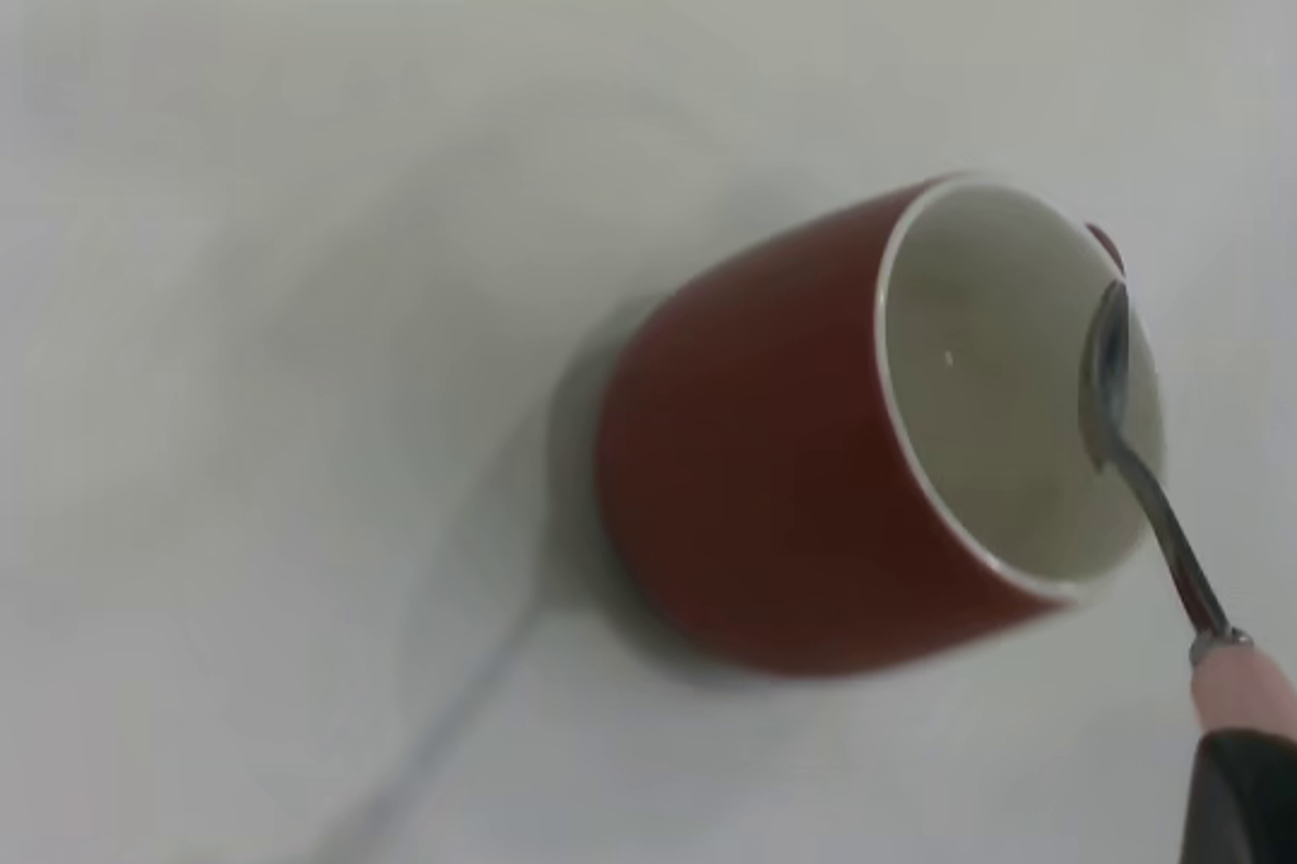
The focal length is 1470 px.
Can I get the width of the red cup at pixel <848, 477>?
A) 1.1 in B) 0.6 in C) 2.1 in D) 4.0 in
D)
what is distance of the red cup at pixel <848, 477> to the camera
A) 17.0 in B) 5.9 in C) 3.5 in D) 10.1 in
D)
